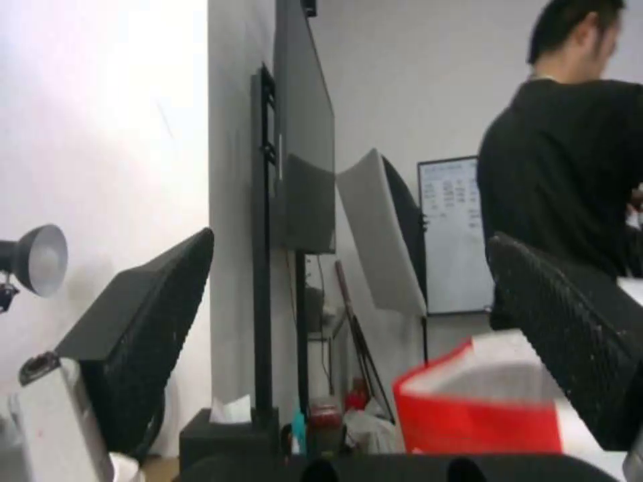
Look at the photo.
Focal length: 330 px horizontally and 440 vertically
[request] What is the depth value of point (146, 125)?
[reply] 83.4 cm
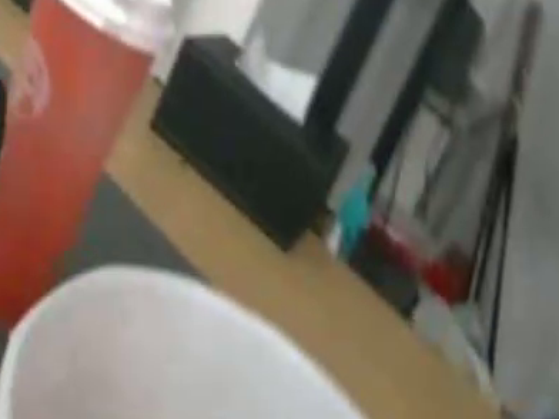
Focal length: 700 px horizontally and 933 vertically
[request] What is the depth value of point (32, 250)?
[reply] 42.5 cm
